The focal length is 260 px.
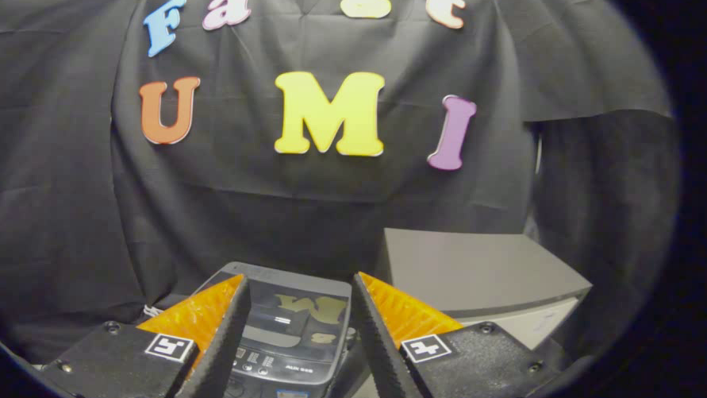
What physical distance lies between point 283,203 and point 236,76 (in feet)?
1.74

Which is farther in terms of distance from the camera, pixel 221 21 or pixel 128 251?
pixel 128 251

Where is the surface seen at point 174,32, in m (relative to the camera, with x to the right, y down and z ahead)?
(-0.697, -0.784, 0.619)

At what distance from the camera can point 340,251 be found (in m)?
0.87

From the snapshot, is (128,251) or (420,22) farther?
(128,251)

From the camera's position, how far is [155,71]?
26.41 inches

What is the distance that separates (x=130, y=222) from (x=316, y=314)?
0.94 meters

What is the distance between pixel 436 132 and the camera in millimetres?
768

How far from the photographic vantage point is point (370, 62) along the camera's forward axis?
0.70 metres

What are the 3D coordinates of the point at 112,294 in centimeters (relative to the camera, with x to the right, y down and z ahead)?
(-108.8, 57.8, 70.3)

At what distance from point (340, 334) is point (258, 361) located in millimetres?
200

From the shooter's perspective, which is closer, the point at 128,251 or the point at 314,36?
the point at 314,36

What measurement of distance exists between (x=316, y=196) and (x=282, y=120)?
0.30 meters

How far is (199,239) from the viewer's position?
33.85 inches

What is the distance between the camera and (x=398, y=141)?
775mm

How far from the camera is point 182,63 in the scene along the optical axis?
0.67m

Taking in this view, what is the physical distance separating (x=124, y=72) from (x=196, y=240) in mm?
925

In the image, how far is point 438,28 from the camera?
0.66m

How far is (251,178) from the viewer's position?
0.80 meters

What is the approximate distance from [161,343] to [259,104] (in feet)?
2.69

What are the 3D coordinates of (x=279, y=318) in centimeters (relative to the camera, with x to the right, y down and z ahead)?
(-15.9, 33.0, 52.8)
